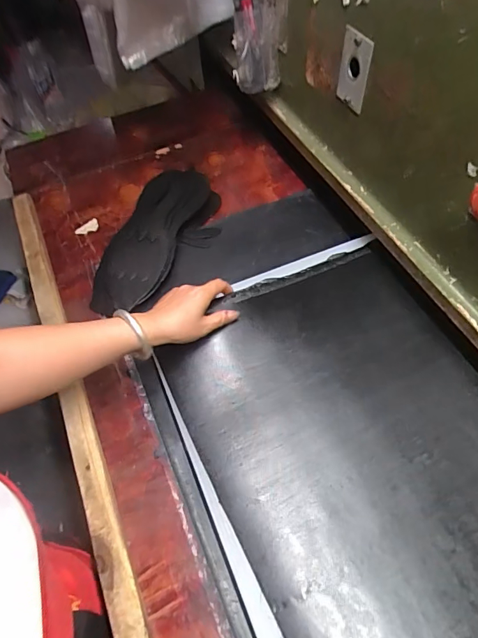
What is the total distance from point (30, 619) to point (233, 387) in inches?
12.84

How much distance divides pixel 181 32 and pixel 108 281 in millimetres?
450

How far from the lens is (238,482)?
0.48 metres

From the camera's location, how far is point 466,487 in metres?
0.46

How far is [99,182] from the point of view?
33.17 inches

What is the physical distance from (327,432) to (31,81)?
121.8 cm

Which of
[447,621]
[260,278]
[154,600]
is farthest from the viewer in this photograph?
[260,278]

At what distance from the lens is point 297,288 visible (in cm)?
63.0

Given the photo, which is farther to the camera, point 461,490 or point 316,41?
point 316,41

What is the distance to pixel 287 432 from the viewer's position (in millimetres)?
511

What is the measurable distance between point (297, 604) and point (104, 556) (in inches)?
7.97

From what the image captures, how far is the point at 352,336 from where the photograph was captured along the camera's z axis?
0.58 metres

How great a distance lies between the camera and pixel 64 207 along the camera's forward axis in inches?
31.49

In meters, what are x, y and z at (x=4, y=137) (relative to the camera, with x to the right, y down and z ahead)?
(-0.637, -0.494, 1.177)

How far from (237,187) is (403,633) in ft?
2.28

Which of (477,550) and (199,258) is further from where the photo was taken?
(199,258)

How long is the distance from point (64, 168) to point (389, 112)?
0.62 meters

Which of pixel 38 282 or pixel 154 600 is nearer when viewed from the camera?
pixel 154 600

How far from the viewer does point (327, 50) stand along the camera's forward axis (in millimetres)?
629

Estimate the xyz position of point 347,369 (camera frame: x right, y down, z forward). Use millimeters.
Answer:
(139, 64, 557)

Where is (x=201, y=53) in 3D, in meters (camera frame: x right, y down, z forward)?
(-0.079, -0.555, 0.919)

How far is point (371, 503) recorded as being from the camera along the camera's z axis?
0.46 m

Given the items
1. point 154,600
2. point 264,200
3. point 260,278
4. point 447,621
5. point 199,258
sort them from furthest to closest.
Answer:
point 264,200
point 199,258
point 260,278
point 154,600
point 447,621
